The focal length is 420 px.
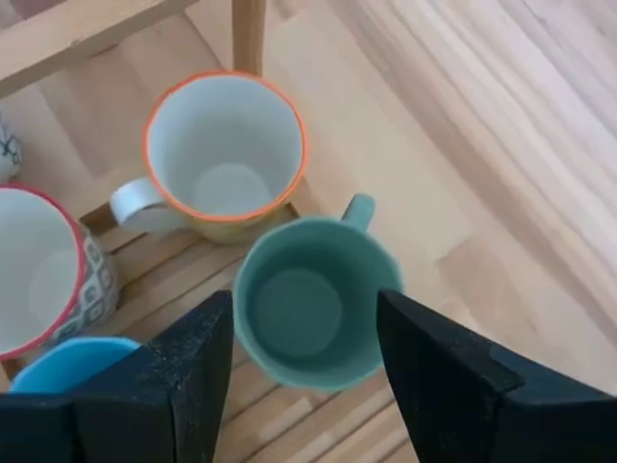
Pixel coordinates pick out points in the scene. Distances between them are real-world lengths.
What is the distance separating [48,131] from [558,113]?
429mm

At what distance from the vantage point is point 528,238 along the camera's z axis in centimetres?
35.2

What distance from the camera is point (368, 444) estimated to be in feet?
0.966

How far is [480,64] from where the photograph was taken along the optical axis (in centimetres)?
38.5

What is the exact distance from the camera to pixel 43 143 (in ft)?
1.008

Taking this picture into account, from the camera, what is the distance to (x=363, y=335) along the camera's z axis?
0.824ft

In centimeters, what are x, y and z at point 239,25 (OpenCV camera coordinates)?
(-3.7, -11.2, 22.4)

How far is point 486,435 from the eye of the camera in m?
0.065

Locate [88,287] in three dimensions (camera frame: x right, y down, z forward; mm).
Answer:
(-109, 28, 197)

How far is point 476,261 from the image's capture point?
34.0 cm

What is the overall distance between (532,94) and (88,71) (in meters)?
0.382

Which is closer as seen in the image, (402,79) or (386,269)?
(386,269)

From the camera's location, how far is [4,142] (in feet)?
0.877

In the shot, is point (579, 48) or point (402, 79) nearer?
point (402, 79)

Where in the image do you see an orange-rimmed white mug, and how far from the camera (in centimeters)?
(225, 147), 27.9 centimeters

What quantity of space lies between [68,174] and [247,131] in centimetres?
15.4

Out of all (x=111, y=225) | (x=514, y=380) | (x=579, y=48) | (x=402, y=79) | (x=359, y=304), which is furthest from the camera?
(x=579, y=48)

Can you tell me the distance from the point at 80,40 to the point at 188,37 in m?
0.216

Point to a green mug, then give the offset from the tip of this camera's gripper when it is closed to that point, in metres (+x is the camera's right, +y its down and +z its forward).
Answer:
[311, 302], offset (0.001, 0.032, 0.194)
